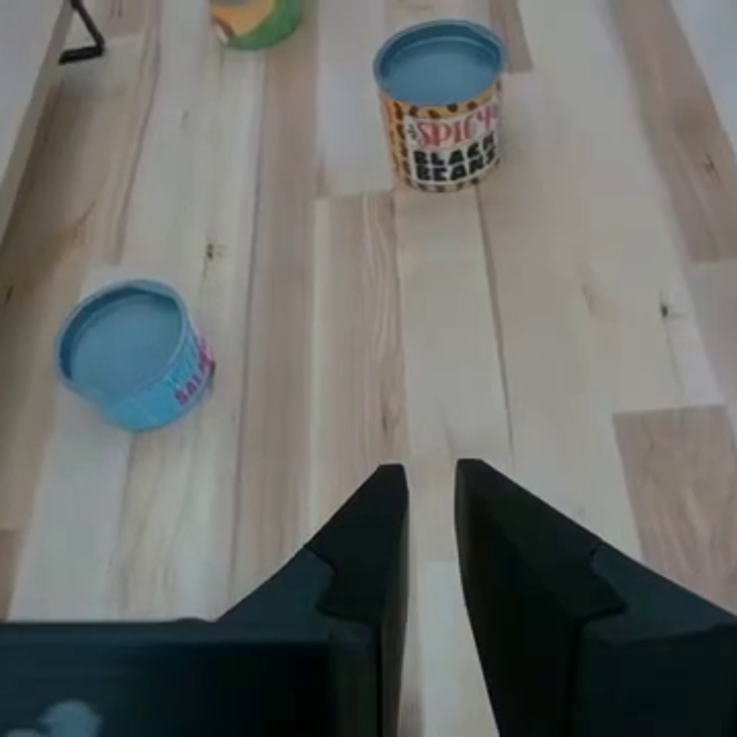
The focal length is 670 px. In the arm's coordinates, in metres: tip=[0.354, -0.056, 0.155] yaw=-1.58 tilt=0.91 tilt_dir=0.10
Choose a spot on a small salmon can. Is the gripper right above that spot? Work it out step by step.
Small salmon can: pixel (136, 365)
Spot straight below the gripper: (456, 656)
Error right in the image ≈ -0.139 m
Error up in the image ≈ 0.124 m
Image right, in the arm's axes = (cos(yaw), sin(yaw)) = (cos(-1.58), sin(-1.58)) = (-0.009, -1.000)
Image up, in the arm's axes = (-sin(yaw), cos(yaw)) = (1.000, -0.009)
Move = error right × image right + error up × image up = -0.139 × (-0.009, -1.000) + 0.124 × (1.000, -0.009) = (0.125, 0.138) m
New position = tip + move = (0.354, -0.056) + (0.125, 0.138) = (0.479, 0.082) m
Distance to move = √(0.125² + 0.138²) = 0.186 m
Lined up (within 0.02 m)? 0.186 ≥ 0.02, so no
